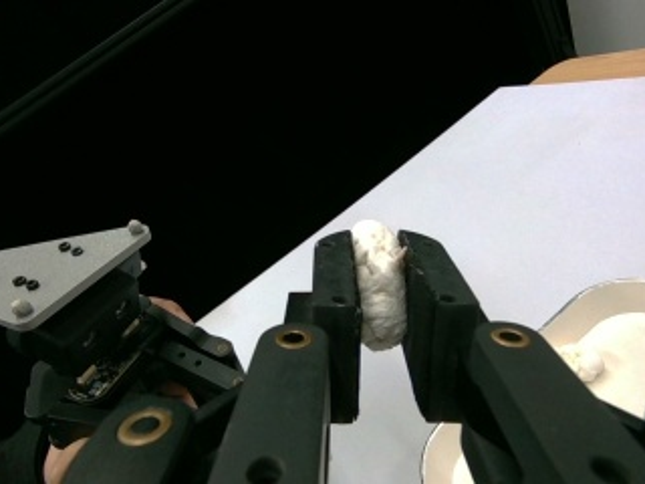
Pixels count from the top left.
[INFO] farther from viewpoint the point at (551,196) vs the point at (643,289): point at (551,196)
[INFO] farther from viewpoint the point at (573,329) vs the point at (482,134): point at (482,134)
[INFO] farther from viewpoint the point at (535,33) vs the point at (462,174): point at (535,33)
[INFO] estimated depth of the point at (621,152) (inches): 12.6
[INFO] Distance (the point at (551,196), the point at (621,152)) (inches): 2.4
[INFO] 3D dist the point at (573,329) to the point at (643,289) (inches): 1.5
